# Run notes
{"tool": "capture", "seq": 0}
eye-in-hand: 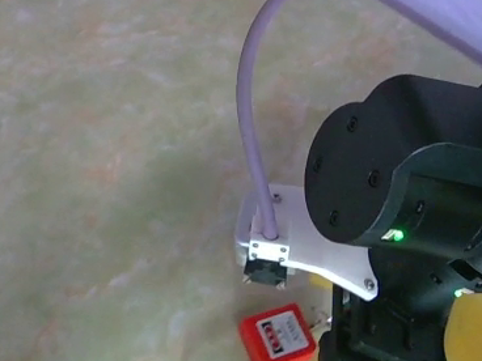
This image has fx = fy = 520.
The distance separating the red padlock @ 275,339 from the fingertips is 302 mm.
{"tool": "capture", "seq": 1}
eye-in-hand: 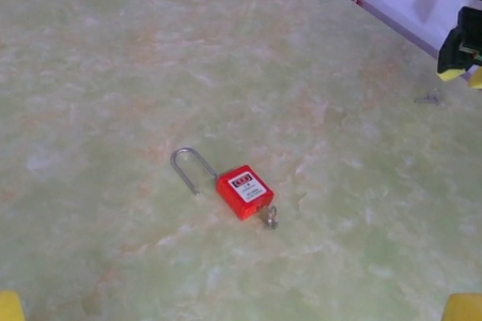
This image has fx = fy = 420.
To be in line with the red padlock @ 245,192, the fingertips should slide 12 mm right.
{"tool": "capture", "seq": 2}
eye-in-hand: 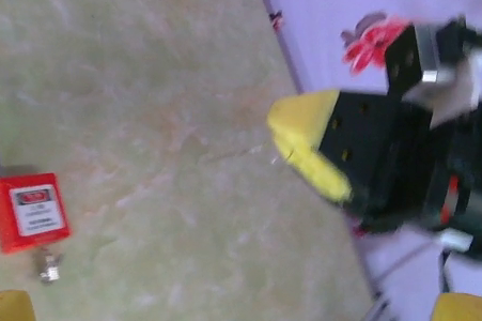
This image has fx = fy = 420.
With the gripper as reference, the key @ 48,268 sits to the left.
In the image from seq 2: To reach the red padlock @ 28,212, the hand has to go left.
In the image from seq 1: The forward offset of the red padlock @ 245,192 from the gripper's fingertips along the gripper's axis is 274 mm.
